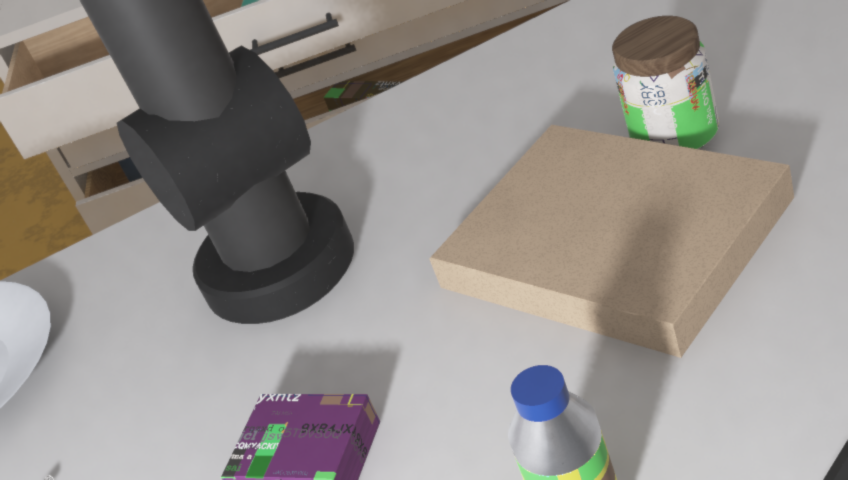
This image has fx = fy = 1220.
Seen from the camera, the box at (x=616, y=235) lies at a depth of 34.1 in.
The depth of the bottle at (x=555, y=430) is 26.0 in.
Of the spot at pixel (x=661, y=299) and the spot at pixel (x=462, y=229), the more distant from the viewpoint is the spot at pixel (x=462, y=229).
Between the spot at pixel (x=661, y=299) and the bottle at (x=555, y=430), the distance is 7.0 in.
